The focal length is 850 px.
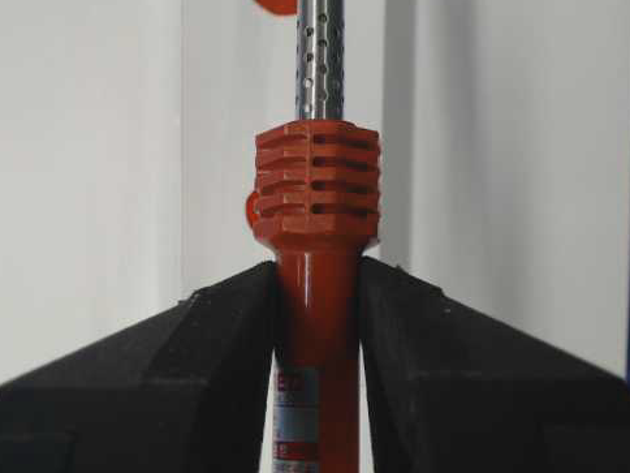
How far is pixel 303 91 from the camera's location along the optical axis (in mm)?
158

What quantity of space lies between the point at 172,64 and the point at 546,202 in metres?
0.117

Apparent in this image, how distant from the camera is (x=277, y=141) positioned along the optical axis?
0.511 feet

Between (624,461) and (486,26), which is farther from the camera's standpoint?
(486,26)

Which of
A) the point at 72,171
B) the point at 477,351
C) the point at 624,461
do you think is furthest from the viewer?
the point at 72,171

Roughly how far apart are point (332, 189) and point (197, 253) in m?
0.097

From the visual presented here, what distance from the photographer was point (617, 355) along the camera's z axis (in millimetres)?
258

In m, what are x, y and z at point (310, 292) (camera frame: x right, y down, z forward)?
(-0.001, 0.010, 0.153)

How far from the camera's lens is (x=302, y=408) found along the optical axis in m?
0.151

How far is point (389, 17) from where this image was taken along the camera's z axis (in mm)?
244

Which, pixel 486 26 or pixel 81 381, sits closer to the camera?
pixel 81 381

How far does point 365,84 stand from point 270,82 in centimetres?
2.7

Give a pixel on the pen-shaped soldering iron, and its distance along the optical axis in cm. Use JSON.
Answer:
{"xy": [314, 365], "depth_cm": 15.1}

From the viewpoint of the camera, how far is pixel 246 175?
243 millimetres

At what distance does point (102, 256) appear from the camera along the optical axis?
241 mm

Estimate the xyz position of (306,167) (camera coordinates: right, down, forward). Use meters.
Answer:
(-0.002, -0.012, 0.152)

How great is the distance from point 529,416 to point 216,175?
0.174 m

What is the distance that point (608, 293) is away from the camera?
0.257 metres
